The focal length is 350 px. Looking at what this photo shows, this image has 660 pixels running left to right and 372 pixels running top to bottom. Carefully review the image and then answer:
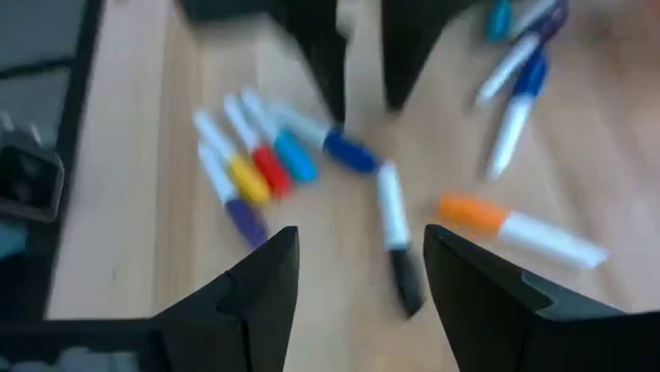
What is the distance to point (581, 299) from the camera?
0.210 ft

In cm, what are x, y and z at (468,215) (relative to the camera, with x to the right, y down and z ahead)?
(7.7, 1.6, 19.5)

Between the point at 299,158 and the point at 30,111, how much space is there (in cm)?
23.3

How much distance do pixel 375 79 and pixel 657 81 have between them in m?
0.17

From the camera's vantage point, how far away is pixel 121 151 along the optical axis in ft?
0.84

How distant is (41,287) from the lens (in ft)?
0.73

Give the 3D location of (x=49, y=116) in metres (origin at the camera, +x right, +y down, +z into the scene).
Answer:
(-0.221, -0.055, 0.277)

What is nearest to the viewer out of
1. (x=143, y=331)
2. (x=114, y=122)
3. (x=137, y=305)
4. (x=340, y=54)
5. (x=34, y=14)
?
(x=143, y=331)

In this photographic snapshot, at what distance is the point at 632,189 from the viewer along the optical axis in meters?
0.20

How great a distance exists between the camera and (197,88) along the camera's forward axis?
266 mm

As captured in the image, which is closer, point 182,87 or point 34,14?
point 182,87

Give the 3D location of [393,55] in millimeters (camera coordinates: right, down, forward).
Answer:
(38, -77, 208)

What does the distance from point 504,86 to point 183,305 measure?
0.772 feet

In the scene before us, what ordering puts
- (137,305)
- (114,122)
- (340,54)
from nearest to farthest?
(340,54), (137,305), (114,122)

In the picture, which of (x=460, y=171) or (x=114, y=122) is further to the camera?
(x=114, y=122)

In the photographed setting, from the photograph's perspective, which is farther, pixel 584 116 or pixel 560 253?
pixel 584 116

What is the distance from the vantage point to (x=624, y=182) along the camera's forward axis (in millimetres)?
196

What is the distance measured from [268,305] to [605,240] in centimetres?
20.0

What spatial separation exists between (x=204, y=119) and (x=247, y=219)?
8.4 centimetres

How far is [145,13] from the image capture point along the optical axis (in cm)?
30.5

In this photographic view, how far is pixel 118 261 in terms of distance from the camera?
22.5cm

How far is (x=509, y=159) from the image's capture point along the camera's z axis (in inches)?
8.16

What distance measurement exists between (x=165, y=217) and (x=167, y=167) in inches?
1.42
